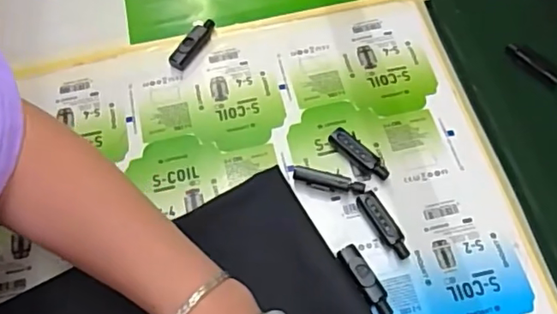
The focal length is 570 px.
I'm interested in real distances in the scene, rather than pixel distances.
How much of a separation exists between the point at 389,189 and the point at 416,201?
22mm

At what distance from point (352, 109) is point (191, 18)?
0.594ft

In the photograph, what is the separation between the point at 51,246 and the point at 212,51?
242 mm

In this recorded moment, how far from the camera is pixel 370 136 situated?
0.47 metres

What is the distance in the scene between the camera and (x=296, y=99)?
19.62 inches

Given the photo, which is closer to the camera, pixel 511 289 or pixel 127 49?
pixel 511 289

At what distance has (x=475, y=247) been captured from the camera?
1.395ft

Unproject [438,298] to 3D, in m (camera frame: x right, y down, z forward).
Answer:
(0.113, 0.101, 0.408)

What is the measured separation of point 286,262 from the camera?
1.358 ft

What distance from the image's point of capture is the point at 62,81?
1.694 ft

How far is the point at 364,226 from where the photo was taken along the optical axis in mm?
437

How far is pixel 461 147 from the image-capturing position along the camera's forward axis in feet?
1.54

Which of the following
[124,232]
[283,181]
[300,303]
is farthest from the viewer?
[283,181]

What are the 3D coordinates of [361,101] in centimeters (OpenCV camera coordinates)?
(7.1, -4.7, 49.2)

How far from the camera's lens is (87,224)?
34.1cm

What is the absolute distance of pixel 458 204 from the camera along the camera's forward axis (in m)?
0.44

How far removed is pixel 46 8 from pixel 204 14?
0.16 metres

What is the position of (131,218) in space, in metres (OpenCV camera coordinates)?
(-0.089, 0.037, 0.348)

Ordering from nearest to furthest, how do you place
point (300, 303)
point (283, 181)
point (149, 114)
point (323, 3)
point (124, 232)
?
point (124, 232) → point (300, 303) → point (283, 181) → point (149, 114) → point (323, 3)

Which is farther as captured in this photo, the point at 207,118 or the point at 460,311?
the point at 207,118

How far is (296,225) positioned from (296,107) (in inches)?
4.47

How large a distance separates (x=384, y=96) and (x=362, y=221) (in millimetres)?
119

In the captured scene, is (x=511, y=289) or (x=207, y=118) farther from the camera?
(x=207, y=118)
